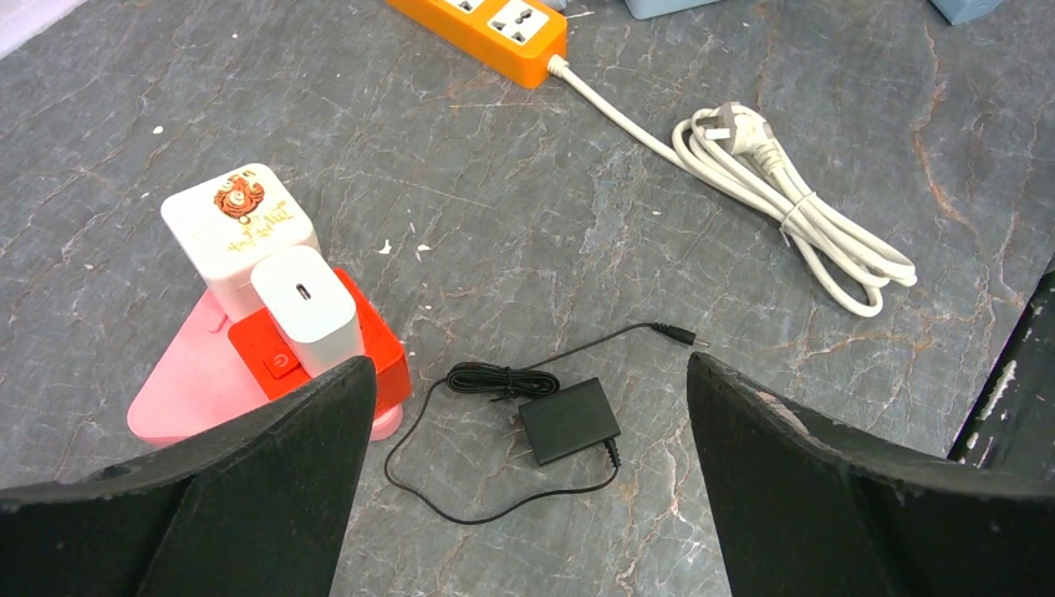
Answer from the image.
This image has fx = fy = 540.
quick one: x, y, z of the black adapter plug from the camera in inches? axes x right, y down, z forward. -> 0.7, 2.6, 11.6
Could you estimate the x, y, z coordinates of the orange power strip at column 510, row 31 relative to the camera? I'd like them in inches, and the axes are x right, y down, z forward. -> -0.7, -7.6, 15.1
